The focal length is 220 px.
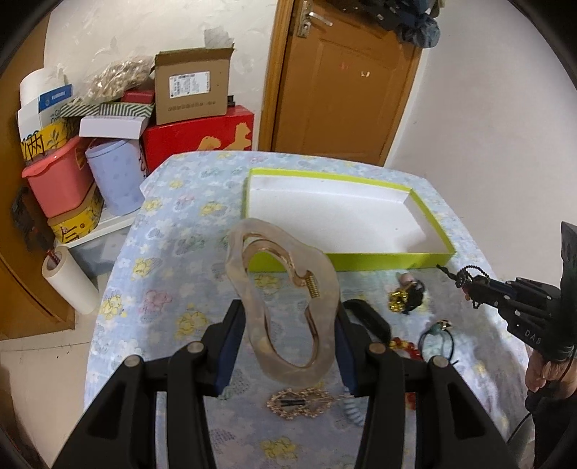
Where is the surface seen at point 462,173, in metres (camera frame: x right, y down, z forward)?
(0.997, -0.417, 0.897)

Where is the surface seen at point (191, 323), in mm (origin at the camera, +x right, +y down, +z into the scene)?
(-81, 66, 172)

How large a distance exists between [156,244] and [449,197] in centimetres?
141.1

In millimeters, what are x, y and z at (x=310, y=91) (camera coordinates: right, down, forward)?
(110, -688, 800)

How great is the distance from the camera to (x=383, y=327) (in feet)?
0.58

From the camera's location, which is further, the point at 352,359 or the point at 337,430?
the point at 337,430

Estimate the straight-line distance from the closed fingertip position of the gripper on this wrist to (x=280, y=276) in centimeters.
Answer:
9.0

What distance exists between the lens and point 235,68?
0.64 meters

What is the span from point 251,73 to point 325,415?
100.2cm

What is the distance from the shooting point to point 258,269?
0.22 metres

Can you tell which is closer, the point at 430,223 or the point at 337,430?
the point at 337,430

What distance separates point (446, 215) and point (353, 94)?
86.9 centimetres

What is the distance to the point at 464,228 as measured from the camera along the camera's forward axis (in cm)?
35.5

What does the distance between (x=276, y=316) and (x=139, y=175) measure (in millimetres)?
671

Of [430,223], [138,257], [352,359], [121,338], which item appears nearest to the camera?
[352,359]

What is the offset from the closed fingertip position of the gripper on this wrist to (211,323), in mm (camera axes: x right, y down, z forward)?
(-64, 31, 46)

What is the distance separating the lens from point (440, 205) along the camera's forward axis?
393 mm

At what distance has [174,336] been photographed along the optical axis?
16.1cm

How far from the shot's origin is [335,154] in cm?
115.0

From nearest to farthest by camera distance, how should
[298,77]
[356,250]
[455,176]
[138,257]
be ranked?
[138,257] → [356,250] → [298,77] → [455,176]

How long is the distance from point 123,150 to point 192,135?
0.798 feet

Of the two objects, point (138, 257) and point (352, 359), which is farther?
point (138, 257)

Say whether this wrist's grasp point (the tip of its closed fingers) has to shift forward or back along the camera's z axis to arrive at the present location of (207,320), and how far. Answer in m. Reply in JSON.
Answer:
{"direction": "forward", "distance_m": 0.047}

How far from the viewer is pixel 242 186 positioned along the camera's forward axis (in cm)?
31.7

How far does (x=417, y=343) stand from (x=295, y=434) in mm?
148

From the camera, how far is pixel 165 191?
290mm

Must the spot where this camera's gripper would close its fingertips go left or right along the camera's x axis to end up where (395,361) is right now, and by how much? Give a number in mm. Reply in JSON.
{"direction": "right", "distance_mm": 39}
